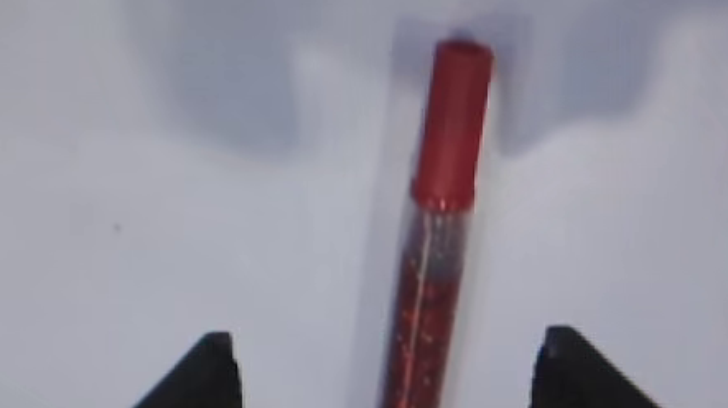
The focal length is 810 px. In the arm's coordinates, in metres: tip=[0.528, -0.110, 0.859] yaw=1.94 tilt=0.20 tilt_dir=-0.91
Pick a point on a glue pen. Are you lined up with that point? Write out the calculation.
Glue pen: pixel (427, 295)
Spot straight below the gripper: (423, 196)
Error right in the picture ≈ 0.001 m
Error up in the picture ≈ -0.024 m
Picture right, in the arm's axes = (cos(yaw), sin(yaw)) = (cos(1.94), sin(1.94)) = (-0.361, 0.933)
Picture up, in the arm's axes = (-sin(yaw), cos(yaw)) = (-0.933, -0.361)
Move = error right × picture right + error up × picture up = 0.001 × (-0.361, 0.933) + (-0.024) × (-0.933, -0.361) = (0.022, 0.010) m
New position = tip + move = (0.528, -0.110) + (0.022, 0.010) = (0.550, -0.100) m
Length of the move = √(0.022² + 0.010²) = 0.024 m
Lined up (within 0.02 m)? 0.024 ≥ 0.02, so no
